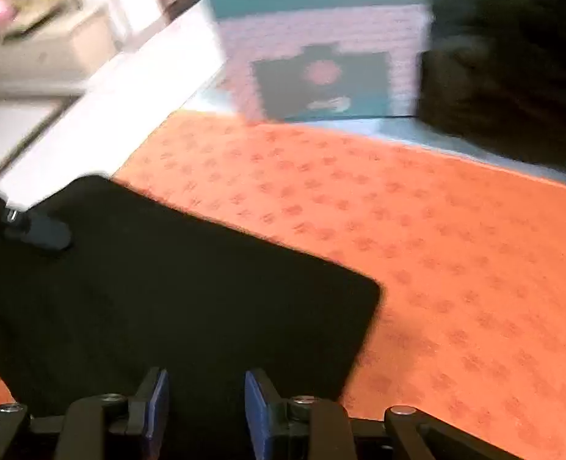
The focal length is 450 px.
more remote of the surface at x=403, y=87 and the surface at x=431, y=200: The surface at x=403, y=87
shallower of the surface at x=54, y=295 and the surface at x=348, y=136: The surface at x=54, y=295
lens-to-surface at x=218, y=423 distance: 7.7 in
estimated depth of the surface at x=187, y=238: 11.0 in
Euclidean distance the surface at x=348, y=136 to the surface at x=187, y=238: 6.4 in
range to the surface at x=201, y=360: 8.7 in
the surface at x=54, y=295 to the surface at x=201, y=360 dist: 4.4 in
